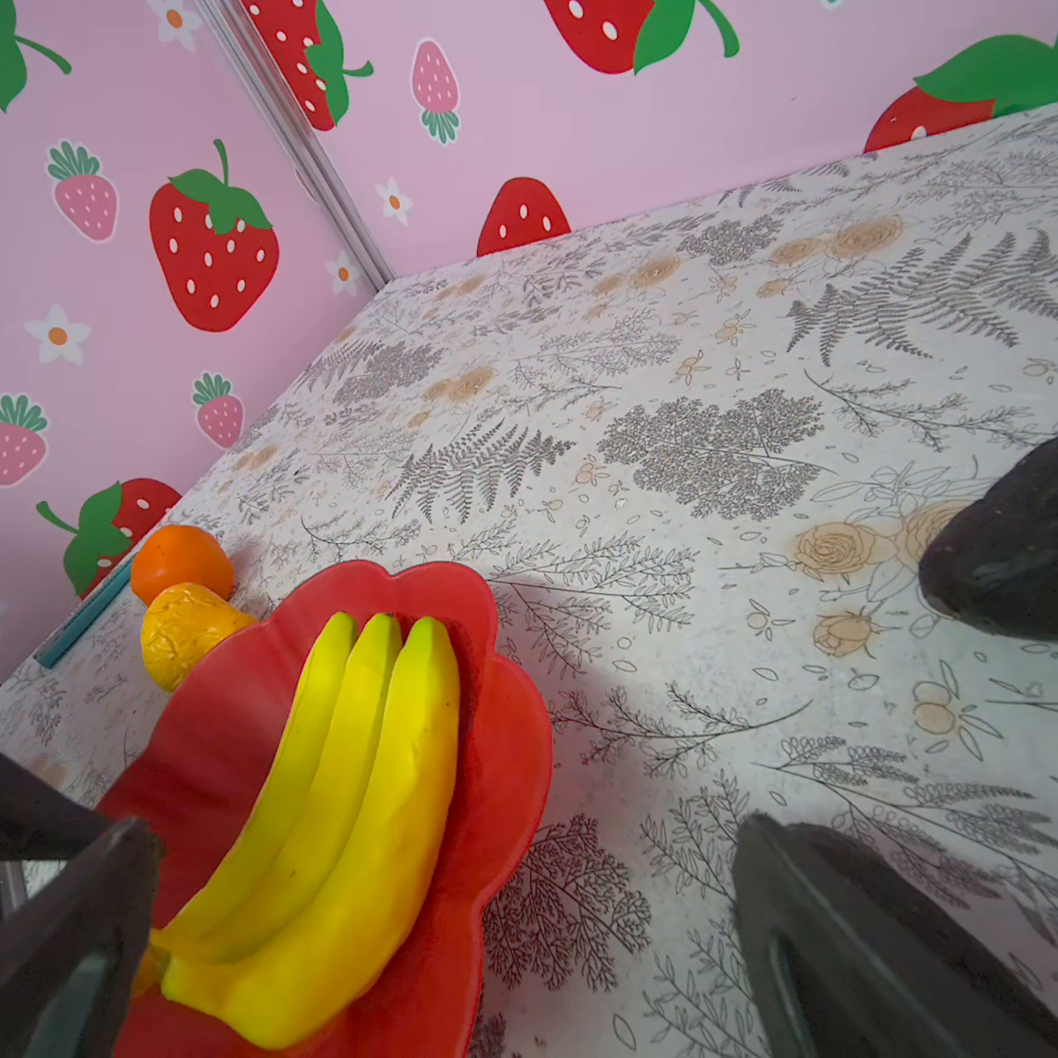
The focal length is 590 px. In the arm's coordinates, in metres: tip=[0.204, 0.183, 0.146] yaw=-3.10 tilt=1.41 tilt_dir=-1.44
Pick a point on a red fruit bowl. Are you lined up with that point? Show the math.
Red fruit bowl: pixel (193, 780)
Going straight down, the gripper lands: below the image
Error right in the image ≈ -0.215 m
Error up in the image ≈ 0.128 m
Image right, in the arm's axes = (cos(yaw), sin(yaw)) = (cos(-3.10), sin(-3.10)) = (-0.999, -0.042)
Image up, in the arm's axes = (-sin(yaw), cos(yaw)) = (0.042, -0.999)
Move = error right × image right + error up × image up = -0.215 × (-0.999, -0.042) + 0.128 × (0.042, -0.999) = (0.220, -0.119) m
New position = tip + move = (0.204, 0.183) + (0.220, -0.119) = (0.424, 0.064) m
Length of the move = √(0.220² + (-0.119)²) = 0.250 m
Lined up (within 0.02 m)? 0.250 ≥ 0.02, so no
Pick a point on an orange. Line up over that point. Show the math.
Orange: pixel (182, 556)
Going straight down, the gripper lands: below the image
Error right in the image ≈ -0.281 m
Error up in the image ≈ 0.308 m
Image right, in the arm's axes = (cos(yaw), sin(yaw)) = (cos(-3.10), sin(-3.10)) = (-0.999, -0.042)
Image up, in the arm's axes = (-sin(yaw), cos(yaw)) = (0.042, -0.999)
Move = error right × image right + error up × image up = -0.281 × (-0.999, -0.042) + 0.308 × (0.042, -0.999) = (0.294, -0.296) m
New position = tip + move = (0.204, 0.183) + (0.294, -0.296) = (0.498, -0.113) m
Length of the move = √(0.294² + (-0.296)²) = 0.417 m
Lined up already (within 0.02 m)? 0.417 ≥ 0.02, so no
